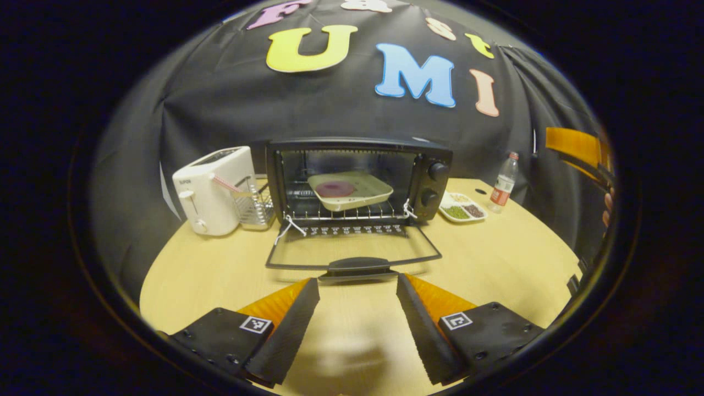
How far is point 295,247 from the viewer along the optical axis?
0.31 metres

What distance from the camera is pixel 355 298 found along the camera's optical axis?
21.7 centimetres

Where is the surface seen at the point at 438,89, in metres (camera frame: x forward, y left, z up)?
(0.503, -0.342, 0.507)

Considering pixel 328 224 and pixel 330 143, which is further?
pixel 328 224

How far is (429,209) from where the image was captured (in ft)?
1.17

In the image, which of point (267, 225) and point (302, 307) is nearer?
point (302, 307)

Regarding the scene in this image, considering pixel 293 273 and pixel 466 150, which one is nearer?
pixel 293 273

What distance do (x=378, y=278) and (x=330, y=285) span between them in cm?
7.3

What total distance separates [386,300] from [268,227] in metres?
0.29

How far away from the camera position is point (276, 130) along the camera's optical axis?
0.53 m

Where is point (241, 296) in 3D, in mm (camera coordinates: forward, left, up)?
(194, 171, -168)

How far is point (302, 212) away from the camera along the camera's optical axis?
35.9 cm

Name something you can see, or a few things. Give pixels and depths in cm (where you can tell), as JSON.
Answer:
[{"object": "electric oven", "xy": [357, 181]}, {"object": "red-labelled bottle", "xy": [503, 185], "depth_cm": 39.2}, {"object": "white toaster", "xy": [212, 190], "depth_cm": 25.2}, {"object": "pale wooden table", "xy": [495, 258], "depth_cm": 26.7}, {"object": "wire rack", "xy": [253, 203]}]

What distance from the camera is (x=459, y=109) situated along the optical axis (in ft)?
1.79

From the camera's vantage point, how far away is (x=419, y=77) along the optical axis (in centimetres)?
47.8

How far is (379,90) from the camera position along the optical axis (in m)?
0.50

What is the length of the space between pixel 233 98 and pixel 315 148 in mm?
523

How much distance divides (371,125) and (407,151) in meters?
0.35
